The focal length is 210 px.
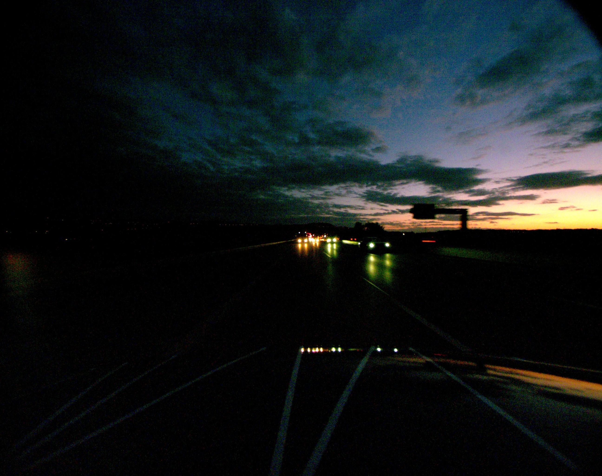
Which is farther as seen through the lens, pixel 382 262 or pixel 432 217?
pixel 432 217

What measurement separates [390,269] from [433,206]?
123 feet

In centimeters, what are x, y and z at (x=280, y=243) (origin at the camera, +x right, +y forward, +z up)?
(-532, 5196, -76)

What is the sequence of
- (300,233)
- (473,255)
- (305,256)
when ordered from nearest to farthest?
(473,255) < (305,256) < (300,233)

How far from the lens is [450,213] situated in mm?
41370

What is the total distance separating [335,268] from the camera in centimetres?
1121

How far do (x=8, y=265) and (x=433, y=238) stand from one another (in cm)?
5333

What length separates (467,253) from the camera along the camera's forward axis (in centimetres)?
1307

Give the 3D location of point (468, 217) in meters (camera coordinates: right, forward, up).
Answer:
(32.16, 40.90, 4.36)

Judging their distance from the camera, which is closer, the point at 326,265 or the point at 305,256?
the point at 326,265

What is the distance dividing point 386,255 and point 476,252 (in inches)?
234

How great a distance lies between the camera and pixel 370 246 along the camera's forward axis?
22590mm

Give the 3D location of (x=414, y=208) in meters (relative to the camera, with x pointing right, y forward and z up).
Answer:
(21.69, 40.72, 6.11)

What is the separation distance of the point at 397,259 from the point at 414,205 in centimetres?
3162

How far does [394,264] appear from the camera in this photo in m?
12.1

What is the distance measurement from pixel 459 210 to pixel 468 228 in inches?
151

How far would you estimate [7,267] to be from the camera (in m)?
17.1

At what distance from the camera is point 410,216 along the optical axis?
1627 inches

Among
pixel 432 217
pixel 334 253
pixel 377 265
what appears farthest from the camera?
pixel 432 217

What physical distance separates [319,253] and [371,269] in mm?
10514

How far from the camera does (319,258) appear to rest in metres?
16.3

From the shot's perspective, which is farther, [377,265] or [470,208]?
[470,208]

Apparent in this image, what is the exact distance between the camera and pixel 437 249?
629 inches
